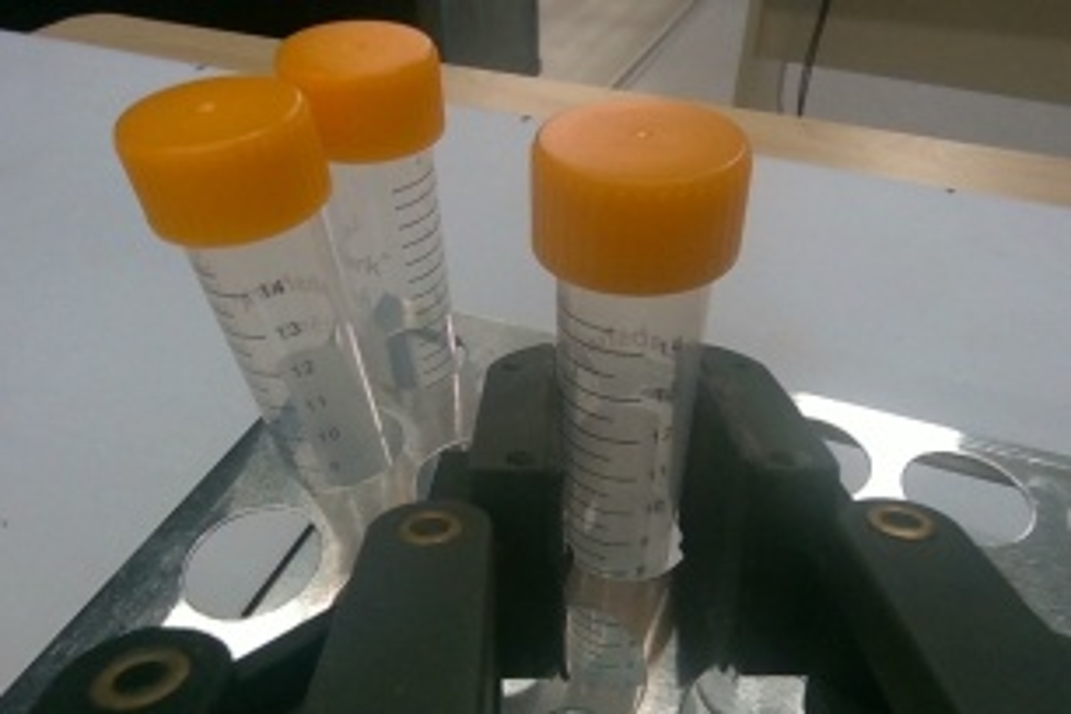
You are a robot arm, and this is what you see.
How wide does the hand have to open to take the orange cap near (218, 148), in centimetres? 2.0 cm
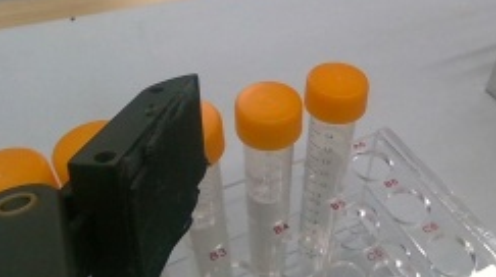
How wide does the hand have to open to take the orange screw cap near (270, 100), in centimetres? 1.9 cm
